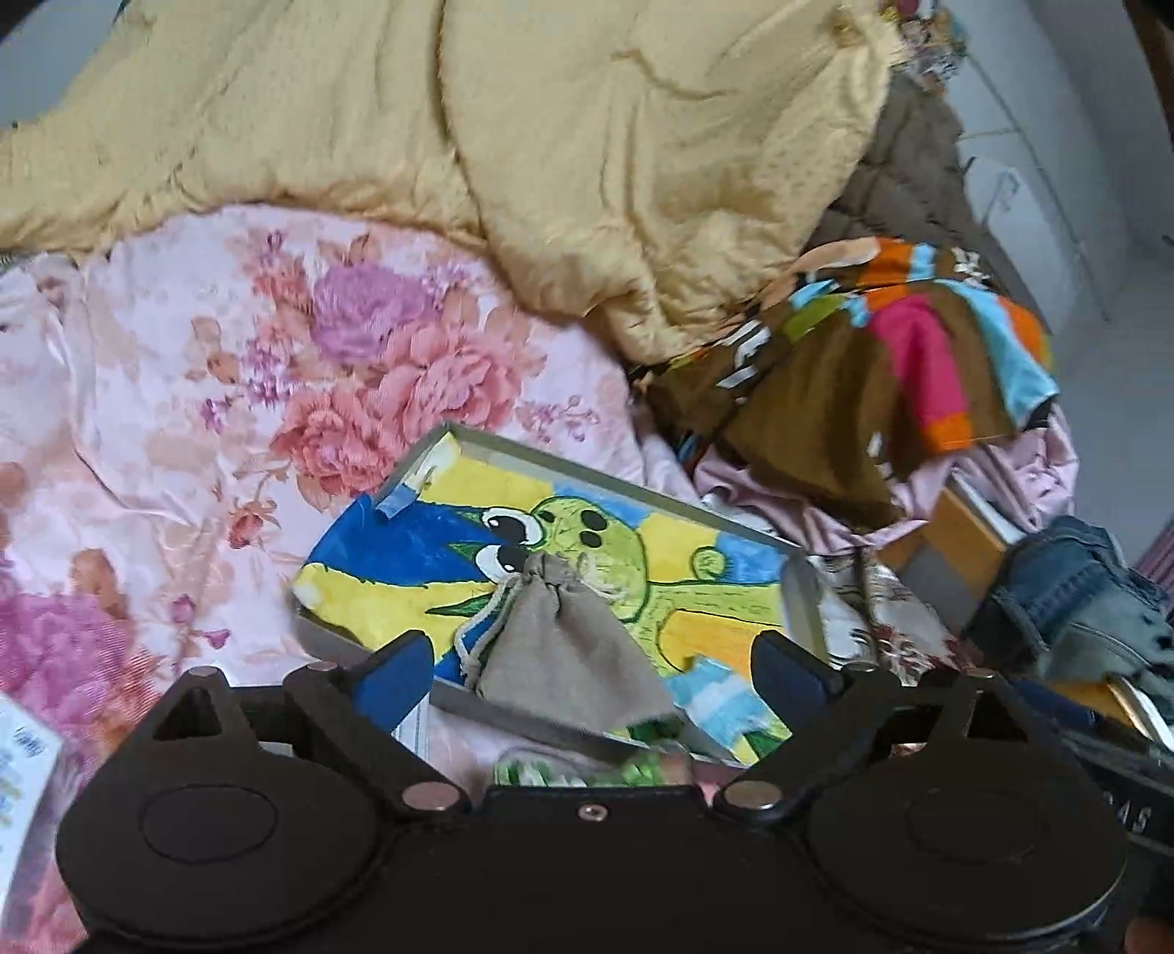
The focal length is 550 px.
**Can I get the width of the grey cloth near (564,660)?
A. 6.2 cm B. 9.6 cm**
B. 9.6 cm

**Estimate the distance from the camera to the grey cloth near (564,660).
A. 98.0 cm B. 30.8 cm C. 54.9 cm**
B. 30.8 cm

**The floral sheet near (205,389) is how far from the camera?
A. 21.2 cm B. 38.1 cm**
B. 38.1 cm

